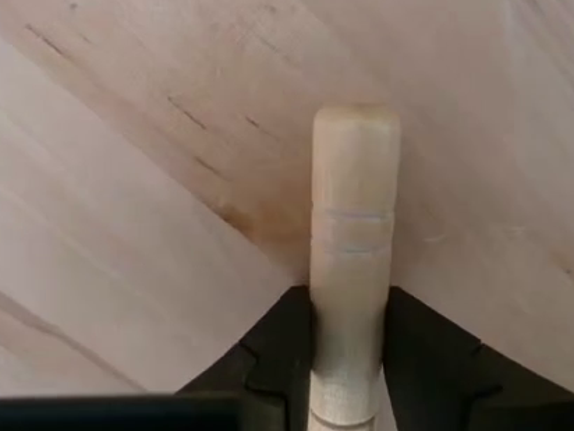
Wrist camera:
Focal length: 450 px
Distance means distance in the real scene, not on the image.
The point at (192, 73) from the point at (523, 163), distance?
8.1 centimeters
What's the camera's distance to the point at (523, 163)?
10.9 centimeters
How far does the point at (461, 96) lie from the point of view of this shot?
10.4 centimeters
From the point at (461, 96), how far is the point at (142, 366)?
10.1 centimeters
